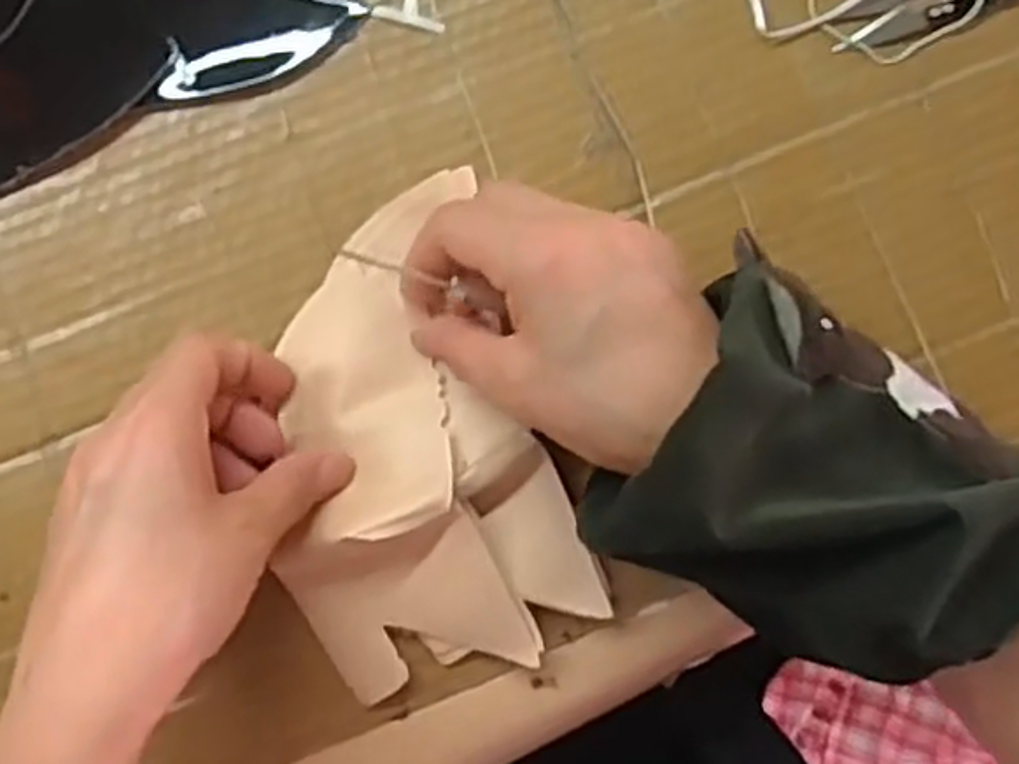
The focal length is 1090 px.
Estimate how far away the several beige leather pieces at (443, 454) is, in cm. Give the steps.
Edges: (389, 202), (538, 669)
True size ≈ 17.3 cm
Apparent size = sqrt((538 - 389)^2 + (669 - 202)^2) = 490 px
Distance from the camera = focal length * true size / apparent size = 1090 * 17.3 / 490 = 38.5 cm
